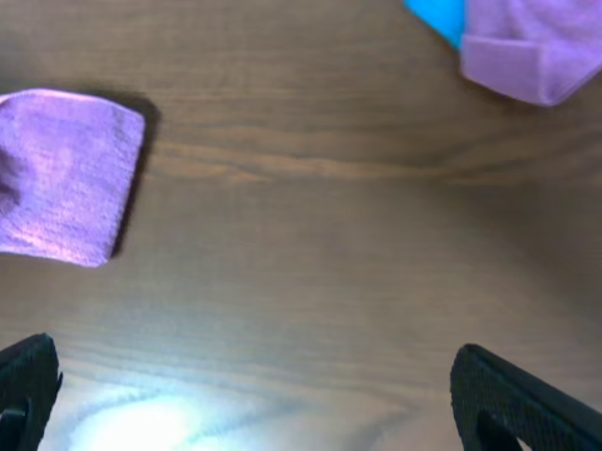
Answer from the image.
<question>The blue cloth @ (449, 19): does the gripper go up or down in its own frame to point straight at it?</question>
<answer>up</answer>
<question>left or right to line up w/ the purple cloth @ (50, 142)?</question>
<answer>left</answer>
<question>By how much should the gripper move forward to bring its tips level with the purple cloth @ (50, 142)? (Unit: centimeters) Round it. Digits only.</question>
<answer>27</answer>
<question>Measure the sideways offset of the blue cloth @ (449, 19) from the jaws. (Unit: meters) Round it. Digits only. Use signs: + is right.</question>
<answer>0.17</answer>
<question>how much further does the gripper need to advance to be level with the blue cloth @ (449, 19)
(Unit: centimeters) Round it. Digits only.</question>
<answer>33</answer>
